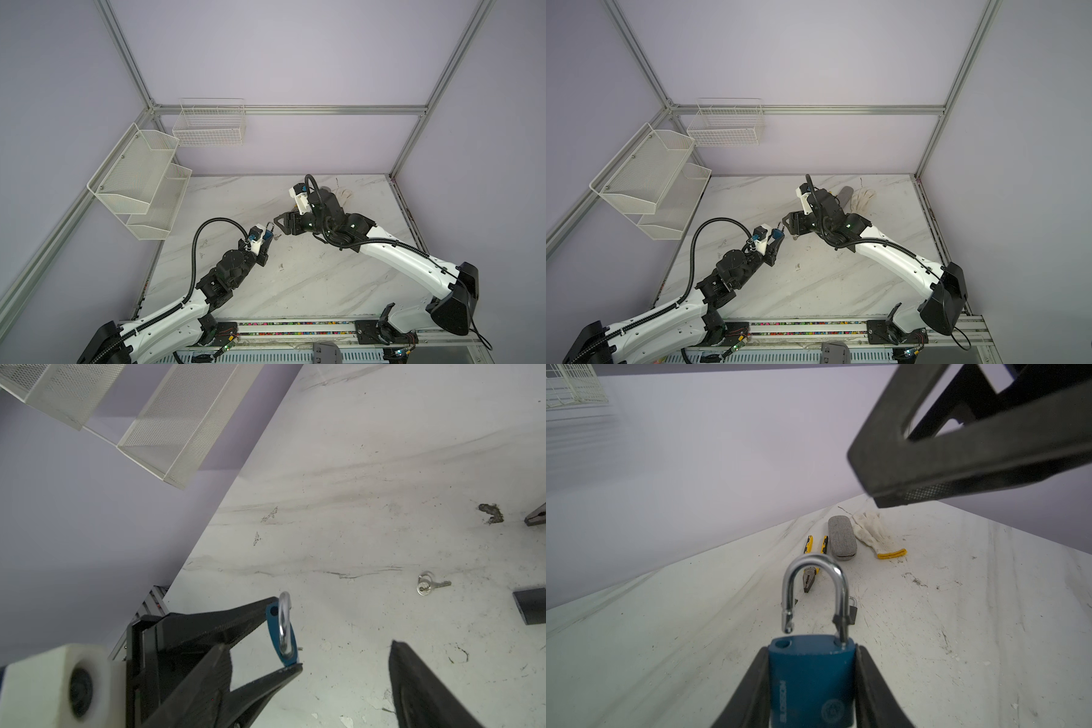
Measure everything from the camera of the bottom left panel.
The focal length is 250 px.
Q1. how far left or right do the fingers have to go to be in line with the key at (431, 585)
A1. 6.5 in right.

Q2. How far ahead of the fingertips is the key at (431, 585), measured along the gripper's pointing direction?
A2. Approximately 7.2 in.

